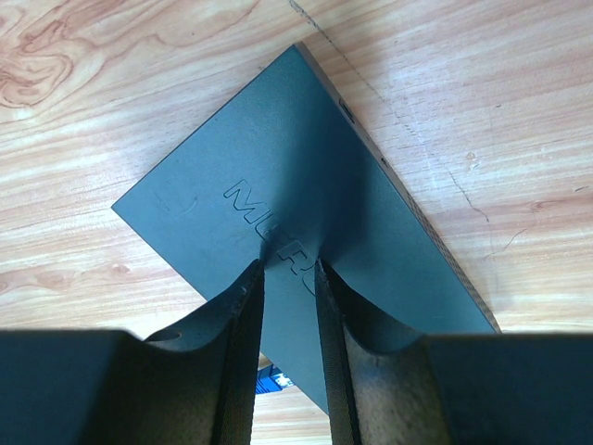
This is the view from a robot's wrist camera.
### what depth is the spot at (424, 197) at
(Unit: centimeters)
~15.5 centimeters

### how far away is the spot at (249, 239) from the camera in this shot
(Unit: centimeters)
~14.8 centimeters

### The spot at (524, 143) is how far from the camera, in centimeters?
~13.9 centimeters

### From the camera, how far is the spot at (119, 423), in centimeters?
~3.3 centimeters

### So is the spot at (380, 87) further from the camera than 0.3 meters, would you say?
No

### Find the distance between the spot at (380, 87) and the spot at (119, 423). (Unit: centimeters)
~13.5 centimeters

